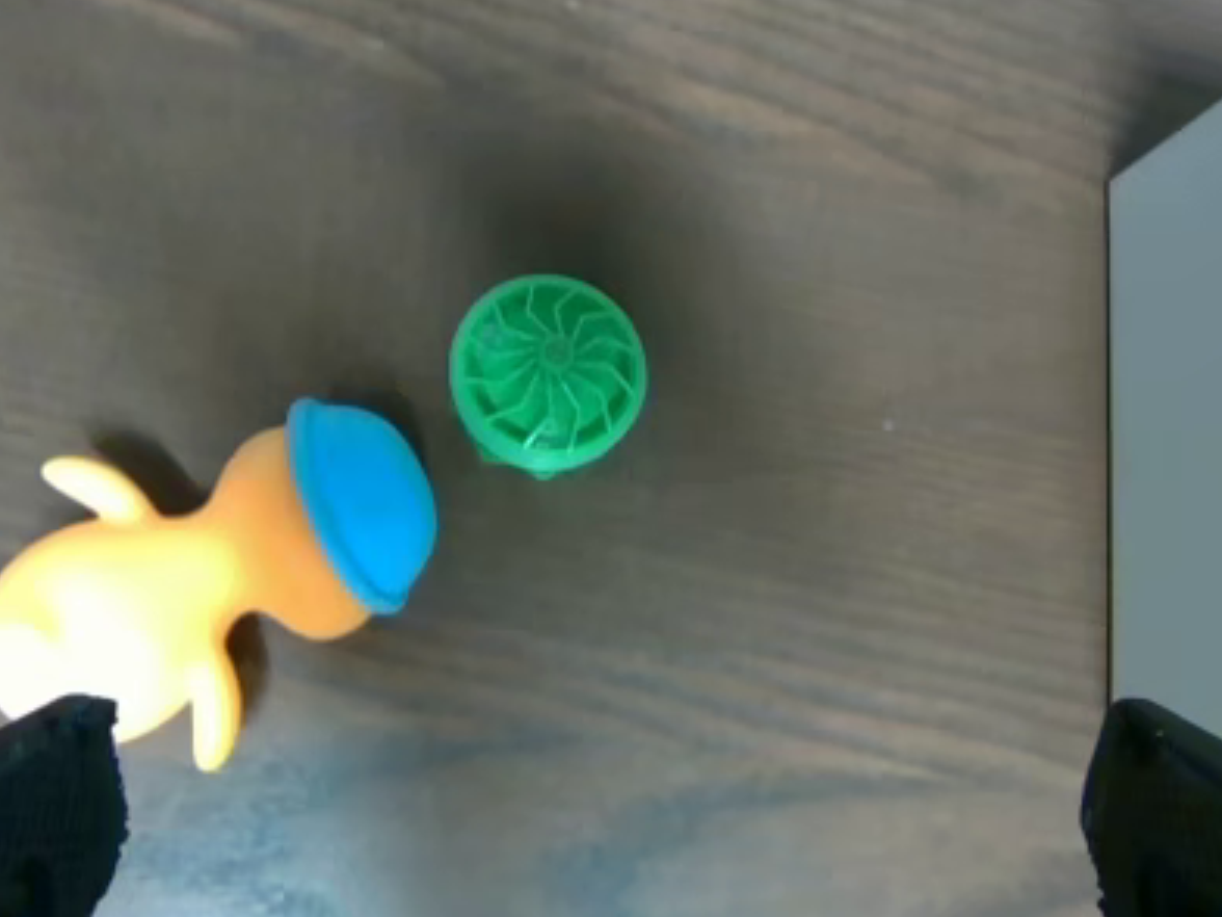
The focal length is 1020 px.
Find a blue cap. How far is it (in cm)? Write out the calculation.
Pixel: (356, 472)
Endpoints: (330, 405), (407, 596)
Size in pixels = sqrt((407 - 330)**2 + (596 - 405)**2) = 206 px
Actual size ~ 4.8 cm
Depth = focal length * actual size / size in pixels = 1020 * 4.8 / 206 = 23.8 cm
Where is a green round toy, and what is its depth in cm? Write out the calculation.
Pixel: (543, 347)
Endpoints: (459, 416), (635, 328)
Size in pixels = sqrt((635 - 459)**2 + (416 - 328)**2) = 197 px
Actual size ~ 5.2 cm
Depth = focal length * actual size / size in pixels = 1020 * 5.2 / 197 = 26.9 cm
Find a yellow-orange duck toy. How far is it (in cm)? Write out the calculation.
Pixel: (107, 609)
Endpoints: (19, 715), (363, 412)
Size in pixels = sqrt((363 - 19)**2 + (715 - 412)**2) = 458 px
Actual size ~ 9.6 cm
Depth = focal length * actual size / size in pixels = 1020 * 9.6 / 458 = 21.4 cm
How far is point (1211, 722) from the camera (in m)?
0.251
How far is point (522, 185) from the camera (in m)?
0.304
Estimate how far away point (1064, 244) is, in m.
0.332
